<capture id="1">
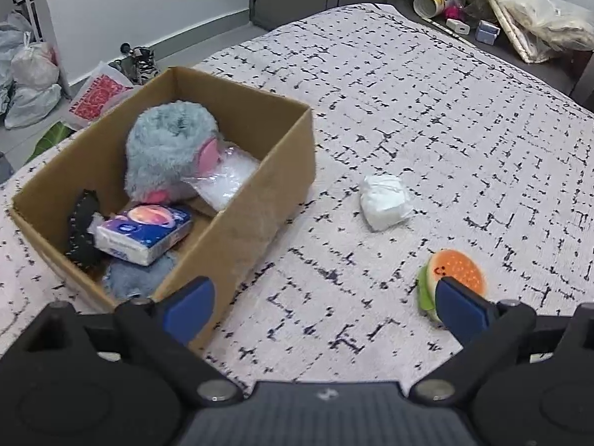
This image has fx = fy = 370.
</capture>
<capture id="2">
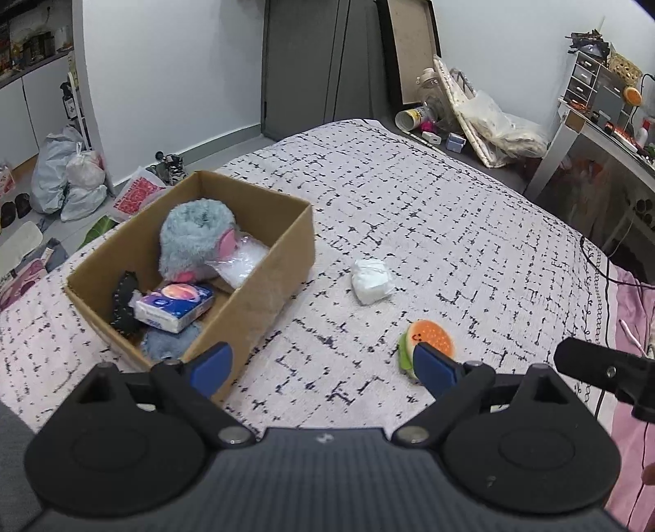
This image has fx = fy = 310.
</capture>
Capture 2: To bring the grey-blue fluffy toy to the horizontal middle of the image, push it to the right.
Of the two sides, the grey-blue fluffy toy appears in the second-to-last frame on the left.
